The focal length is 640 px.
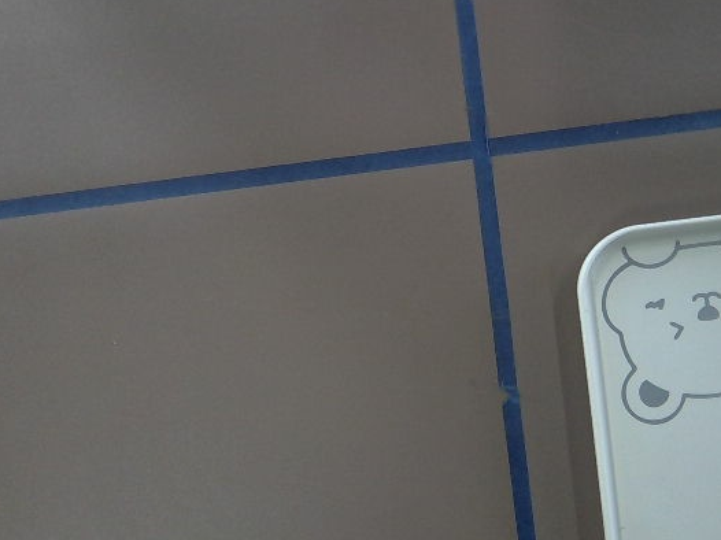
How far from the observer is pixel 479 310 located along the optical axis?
348mm

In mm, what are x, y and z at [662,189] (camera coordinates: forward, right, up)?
(338, 164, 43)

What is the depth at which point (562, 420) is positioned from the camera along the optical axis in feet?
1.14

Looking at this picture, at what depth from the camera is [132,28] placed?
0.35 metres

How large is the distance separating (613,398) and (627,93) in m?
0.17

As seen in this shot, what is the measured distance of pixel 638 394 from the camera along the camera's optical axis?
1.127 ft

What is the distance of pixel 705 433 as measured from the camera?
0.34 meters

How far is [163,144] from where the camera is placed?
352 millimetres

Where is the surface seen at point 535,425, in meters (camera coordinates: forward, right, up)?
(0.350, 0.097, -0.086)

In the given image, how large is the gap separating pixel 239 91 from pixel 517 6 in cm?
15.7

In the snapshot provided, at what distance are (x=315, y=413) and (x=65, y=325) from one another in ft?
0.48

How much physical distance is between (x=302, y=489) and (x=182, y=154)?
0.20 m

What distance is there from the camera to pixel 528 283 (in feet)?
1.13

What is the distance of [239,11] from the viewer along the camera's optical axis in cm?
34.5

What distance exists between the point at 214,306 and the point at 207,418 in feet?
0.21

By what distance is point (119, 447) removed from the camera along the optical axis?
36.5cm

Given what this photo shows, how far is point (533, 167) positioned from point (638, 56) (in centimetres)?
8.1

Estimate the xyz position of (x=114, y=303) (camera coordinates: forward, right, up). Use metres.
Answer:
(0.359, -0.136, -0.018)
